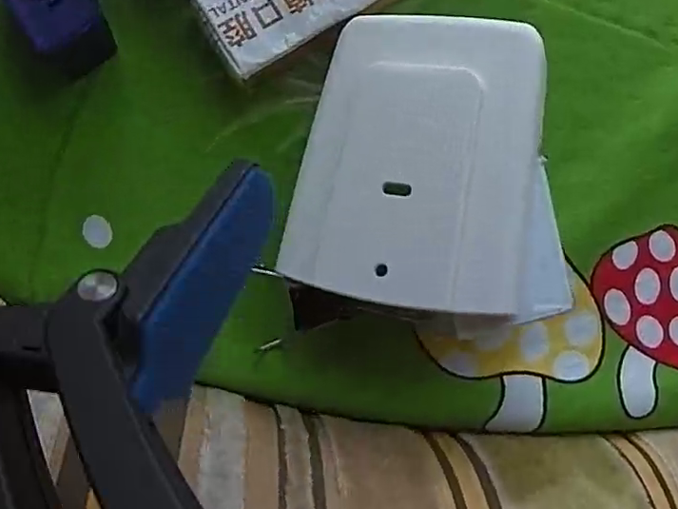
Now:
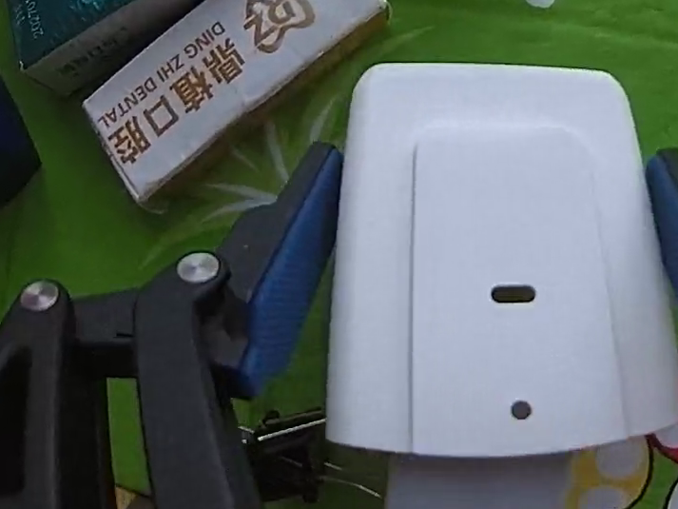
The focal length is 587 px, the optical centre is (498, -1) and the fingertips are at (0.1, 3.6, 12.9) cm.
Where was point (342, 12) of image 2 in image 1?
out of view
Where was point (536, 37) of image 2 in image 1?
[529, 6]
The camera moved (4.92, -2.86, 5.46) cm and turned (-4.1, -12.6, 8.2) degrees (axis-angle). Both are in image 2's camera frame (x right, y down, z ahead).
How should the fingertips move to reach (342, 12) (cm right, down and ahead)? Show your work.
In image 1: out of view, so can't triangulate
Depth by eye ≈ 13.5 cm
Right of the camera = (x − centre x) × depth ÷ focal length = (342 − 498) × 13.5 ÷ 587 = -3.6 cm
Down from the camera = (y − centre y) × depth ÷ focal length = (12 − (-1)) × 13.5 ÷ 587 = 0.3 cm
Offset = (right, down, depth) − fingertips = (-3.6, 0.3, 13.5) − (0.1, 3.6, 12.9) = (-3.7, -3.3, 0.6) cm
Is that point where the fingertips would close? no
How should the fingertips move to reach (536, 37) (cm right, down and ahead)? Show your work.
In image 1: (529, 6)
Lens distortion: small
Without the rotation = (529, 6) rotated by (4.1, 12.6, -8.2) degrees = (660, -51)
Shift in x = 660 − 536 = 124 px
Pixels from centre = 660 − 498 = 162 px
Depth = (focal length × move right − pixels from centre × move ahead) ÷ shift = (587 × 4.92 − 162 × 5.46) ÷ 124 = (2888.04 − 884.52) ÷ 124 = 2003.52 ÷ 124 = 16.2 cm
Right of the camera = (x − centre x) × depth ÷ focal length = (536 − 498) × 16.2 ÷ 587 = 1.0 cm
Down from the camera = (y − centre y) × depth ÷ focal length = (37 − (-1)) × 16.2 ÷ 587 = 1.0 cm
Offset = (right, down, depth) − fingertips = (1.0, 1.0, 16.2) − (0.1, 3.6, 12.9) = (0.9, -2.6, 3.3) cm
Is that point where the fingertips would close? no
